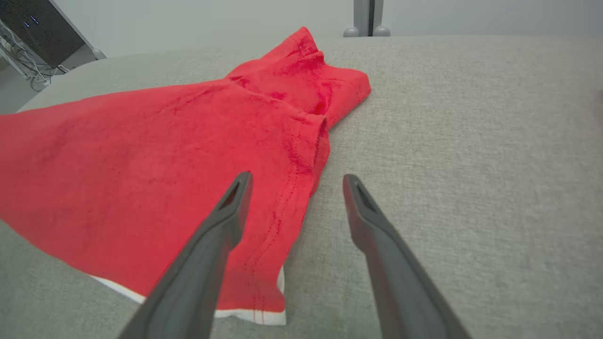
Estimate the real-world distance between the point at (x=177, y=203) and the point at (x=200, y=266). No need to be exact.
roughly 13 centimeters
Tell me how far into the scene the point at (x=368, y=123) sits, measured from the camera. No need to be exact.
roughly 19 centimeters
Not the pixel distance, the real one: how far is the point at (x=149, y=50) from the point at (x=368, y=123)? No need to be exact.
roughly 92 centimeters
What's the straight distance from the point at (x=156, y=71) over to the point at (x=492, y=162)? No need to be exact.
roughly 42 centimeters
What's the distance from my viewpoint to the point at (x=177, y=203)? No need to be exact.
roughly 17 centimeters
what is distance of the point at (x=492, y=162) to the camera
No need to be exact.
roughly 15 centimeters
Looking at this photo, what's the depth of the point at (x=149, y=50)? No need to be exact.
roughly 80 centimeters
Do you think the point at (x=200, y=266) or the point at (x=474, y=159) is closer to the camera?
the point at (x=200, y=266)
